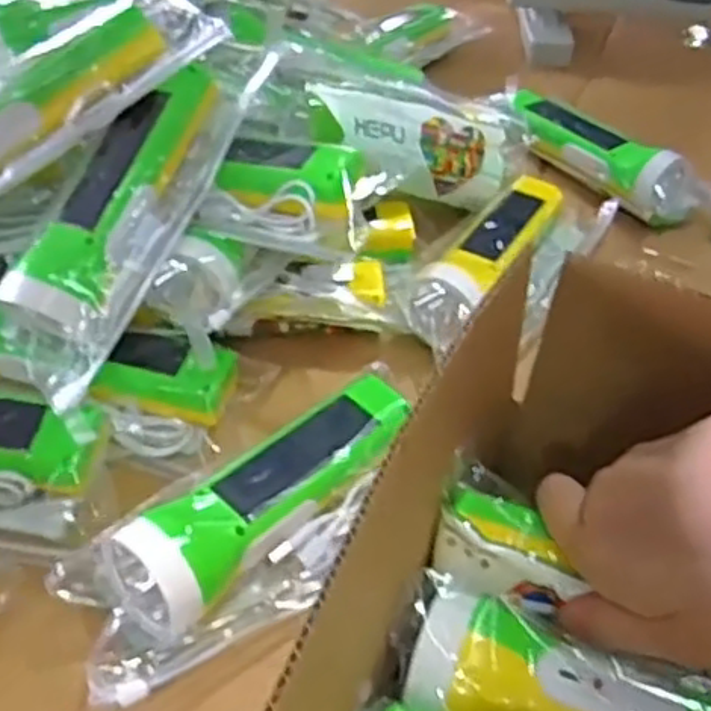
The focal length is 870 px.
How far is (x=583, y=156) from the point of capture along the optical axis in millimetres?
649

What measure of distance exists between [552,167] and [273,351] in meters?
0.289

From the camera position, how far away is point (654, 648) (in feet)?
0.919

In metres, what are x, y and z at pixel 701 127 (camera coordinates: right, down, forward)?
(0.363, -0.239, 0.861)

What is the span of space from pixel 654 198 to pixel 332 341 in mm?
272

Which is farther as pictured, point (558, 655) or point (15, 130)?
point (15, 130)

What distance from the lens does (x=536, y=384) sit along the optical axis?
0.362m

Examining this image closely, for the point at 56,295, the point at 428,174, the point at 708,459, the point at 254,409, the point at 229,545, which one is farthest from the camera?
the point at 428,174

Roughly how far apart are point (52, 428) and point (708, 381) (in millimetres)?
315

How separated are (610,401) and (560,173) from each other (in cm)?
36.0

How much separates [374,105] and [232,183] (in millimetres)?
118

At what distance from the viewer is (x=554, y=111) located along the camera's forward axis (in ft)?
2.247

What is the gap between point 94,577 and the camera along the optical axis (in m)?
0.421

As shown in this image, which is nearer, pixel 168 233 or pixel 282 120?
pixel 168 233

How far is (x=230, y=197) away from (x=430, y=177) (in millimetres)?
148

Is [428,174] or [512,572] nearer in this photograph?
[512,572]

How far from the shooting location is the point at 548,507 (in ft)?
1.081

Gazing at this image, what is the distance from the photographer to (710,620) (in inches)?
10.26

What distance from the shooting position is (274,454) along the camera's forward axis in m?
0.451

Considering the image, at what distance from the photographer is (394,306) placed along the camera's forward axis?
20.92 inches

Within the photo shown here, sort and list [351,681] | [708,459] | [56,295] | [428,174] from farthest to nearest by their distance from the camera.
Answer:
[428,174] → [56,295] → [351,681] → [708,459]

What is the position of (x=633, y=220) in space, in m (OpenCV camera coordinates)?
(0.210, -0.103, 0.633)

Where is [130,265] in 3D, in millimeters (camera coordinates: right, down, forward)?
(-115, -48, 457)
